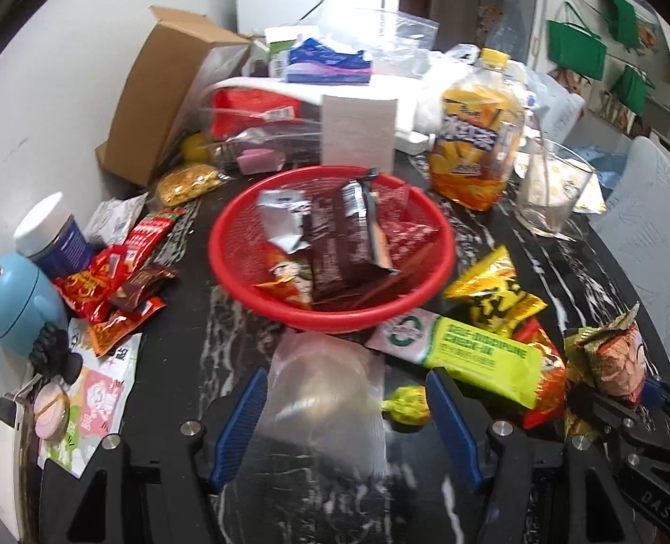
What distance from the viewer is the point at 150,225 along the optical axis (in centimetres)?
29.2

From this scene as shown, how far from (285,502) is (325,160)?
0.295 meters

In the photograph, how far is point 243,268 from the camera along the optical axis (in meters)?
0.215

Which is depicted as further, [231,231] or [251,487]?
[231,231]

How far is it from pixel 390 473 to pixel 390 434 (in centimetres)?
2.6

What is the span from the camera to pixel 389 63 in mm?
482

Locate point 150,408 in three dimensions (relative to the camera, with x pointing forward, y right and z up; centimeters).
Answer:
(16.3, -13.5, -9.5)

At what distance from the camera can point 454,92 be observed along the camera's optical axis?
0.255 metres

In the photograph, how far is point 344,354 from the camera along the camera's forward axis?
190mm

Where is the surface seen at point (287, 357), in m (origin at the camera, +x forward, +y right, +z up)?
(0.190, -0.033, -0.058)

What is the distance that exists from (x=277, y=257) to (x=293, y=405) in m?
0.109

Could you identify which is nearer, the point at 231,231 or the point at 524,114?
the point at 231,231

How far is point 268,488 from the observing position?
0.134m

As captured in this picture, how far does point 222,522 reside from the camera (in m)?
0.116

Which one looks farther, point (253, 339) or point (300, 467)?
point (253, 339)

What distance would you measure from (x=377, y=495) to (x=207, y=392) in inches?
5.18

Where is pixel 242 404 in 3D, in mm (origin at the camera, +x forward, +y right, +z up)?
(85, -31, -43)

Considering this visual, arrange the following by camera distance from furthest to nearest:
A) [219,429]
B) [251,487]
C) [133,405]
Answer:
[133,405]
[251,487]
[219,429]

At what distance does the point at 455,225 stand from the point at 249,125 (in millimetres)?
311

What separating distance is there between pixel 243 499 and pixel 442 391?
0.137m

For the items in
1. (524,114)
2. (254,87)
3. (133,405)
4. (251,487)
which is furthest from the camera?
(254,87)

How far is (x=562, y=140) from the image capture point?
0.430 m

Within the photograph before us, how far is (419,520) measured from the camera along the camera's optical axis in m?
0.119
